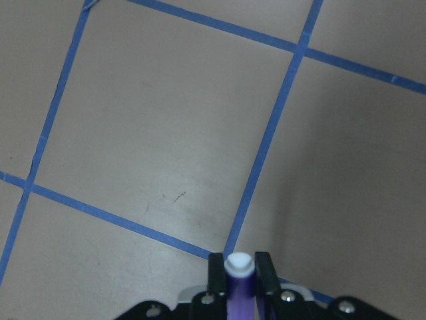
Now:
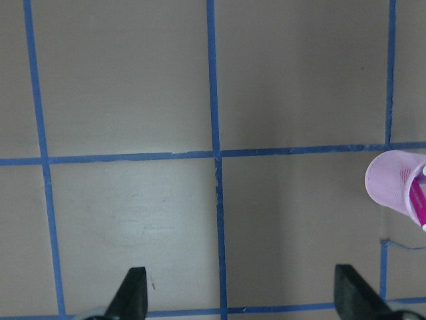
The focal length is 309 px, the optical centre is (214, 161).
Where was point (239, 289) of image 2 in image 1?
out of view
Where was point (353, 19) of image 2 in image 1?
out of view
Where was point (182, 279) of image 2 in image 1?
out of view
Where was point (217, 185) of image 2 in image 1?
out of view
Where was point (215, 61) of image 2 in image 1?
out of view
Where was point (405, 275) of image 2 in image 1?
out of view
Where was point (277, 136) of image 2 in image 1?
out of view
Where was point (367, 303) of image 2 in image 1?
on the gripper
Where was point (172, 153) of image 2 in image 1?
out of view
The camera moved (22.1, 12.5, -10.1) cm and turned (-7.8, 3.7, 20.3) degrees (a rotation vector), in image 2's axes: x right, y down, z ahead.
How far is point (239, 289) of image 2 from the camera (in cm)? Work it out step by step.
In image 1: out of view, so can't triangulate
Depth by eye ≈ 49.8 cm
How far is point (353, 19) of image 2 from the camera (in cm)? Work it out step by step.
In image 1: out of view, so can't triangulate
Depth by eye ≈ 42.9 cm
